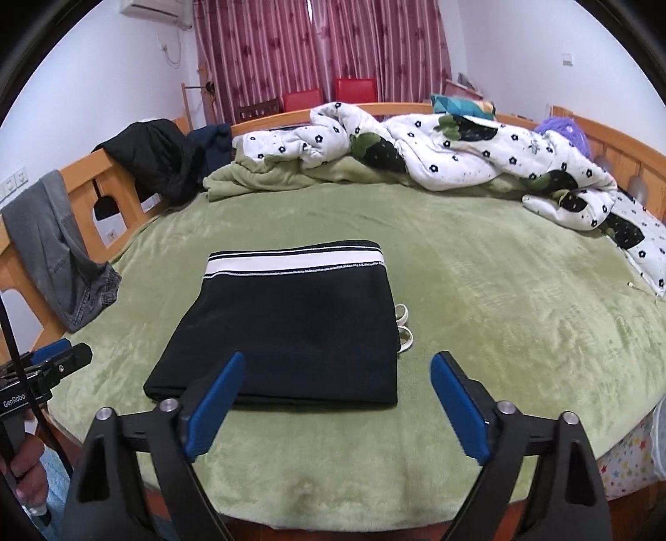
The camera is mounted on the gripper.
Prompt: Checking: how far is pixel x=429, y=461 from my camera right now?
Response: It's about 20 centimetres away.

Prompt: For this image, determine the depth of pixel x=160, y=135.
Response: Maybe 71 centimetres.

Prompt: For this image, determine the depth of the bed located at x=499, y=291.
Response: 37 centimetres from the camera.

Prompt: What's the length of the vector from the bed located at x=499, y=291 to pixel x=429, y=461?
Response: Best guess: 30 centimetres.

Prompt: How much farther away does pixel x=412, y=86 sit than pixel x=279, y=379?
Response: Around 157 centimetres deeper.

